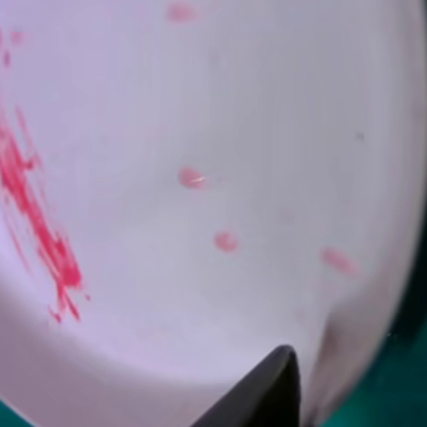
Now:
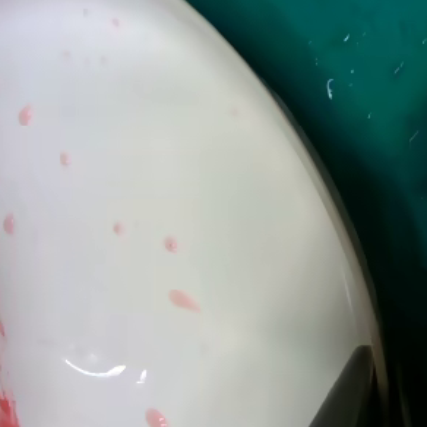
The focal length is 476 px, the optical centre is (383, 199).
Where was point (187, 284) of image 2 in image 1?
out of view
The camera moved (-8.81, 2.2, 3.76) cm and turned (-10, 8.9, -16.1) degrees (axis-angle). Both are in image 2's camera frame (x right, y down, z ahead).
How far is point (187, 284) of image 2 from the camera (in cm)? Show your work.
In image 1: out of view, so can't triangulate
Depth ≈ 11.3 cm
